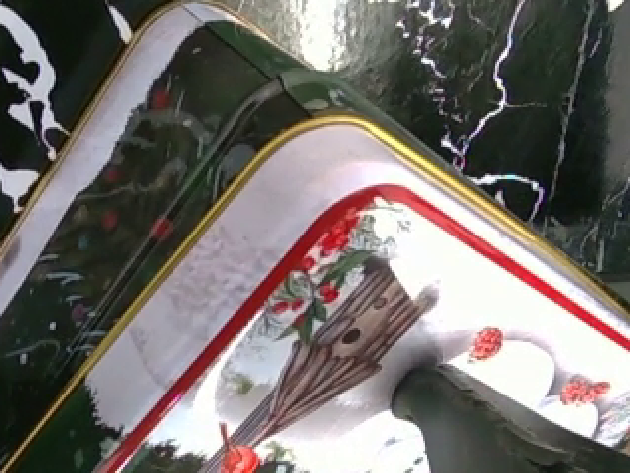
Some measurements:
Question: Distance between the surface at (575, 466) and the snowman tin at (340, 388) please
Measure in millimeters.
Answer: 49

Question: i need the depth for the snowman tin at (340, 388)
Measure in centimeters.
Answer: 13.6

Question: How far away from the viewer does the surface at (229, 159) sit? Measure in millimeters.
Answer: 119

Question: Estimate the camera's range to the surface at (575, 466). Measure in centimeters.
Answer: 9.5

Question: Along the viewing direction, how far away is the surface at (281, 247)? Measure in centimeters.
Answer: 10.8

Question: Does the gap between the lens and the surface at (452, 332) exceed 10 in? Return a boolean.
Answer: false

